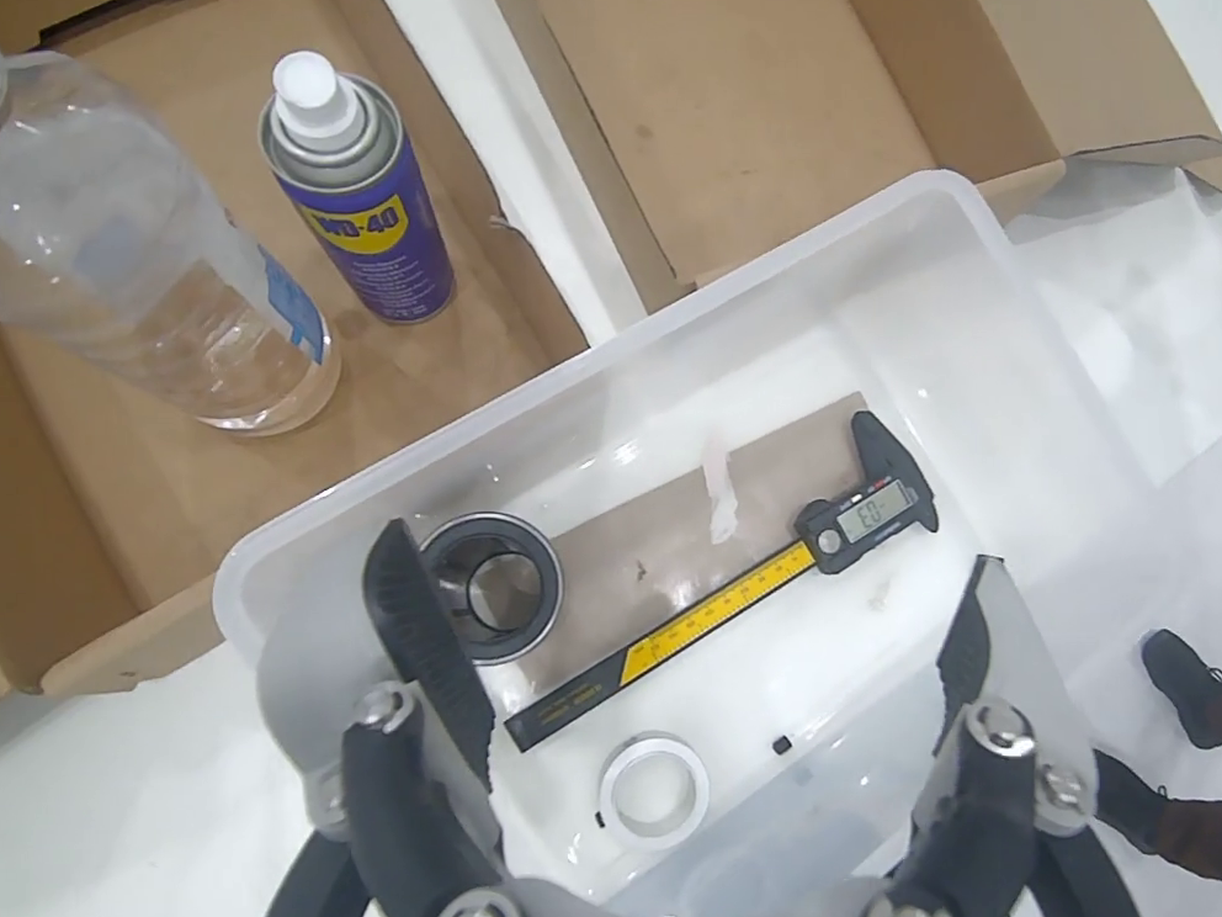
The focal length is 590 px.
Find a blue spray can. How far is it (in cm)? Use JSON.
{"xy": [336, 146], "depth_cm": 17.0}
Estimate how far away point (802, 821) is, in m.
0.249
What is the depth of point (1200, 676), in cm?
110.3
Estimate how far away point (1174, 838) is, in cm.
96.5
